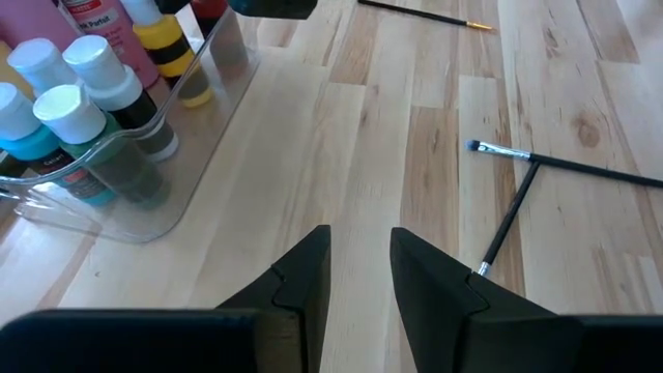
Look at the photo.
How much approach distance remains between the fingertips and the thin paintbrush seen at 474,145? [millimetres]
~179 mm
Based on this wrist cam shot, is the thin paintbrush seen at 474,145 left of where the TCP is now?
nope
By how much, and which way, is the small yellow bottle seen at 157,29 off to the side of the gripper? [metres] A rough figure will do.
0.15 m left
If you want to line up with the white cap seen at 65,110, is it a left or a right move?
left
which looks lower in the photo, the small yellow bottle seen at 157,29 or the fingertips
the fingertips
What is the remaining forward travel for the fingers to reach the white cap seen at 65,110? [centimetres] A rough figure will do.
~9 cm
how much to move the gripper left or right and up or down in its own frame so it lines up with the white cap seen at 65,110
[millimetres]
155 mm left and 34 mm up
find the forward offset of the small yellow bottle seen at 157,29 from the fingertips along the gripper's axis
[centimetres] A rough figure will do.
~18 cm
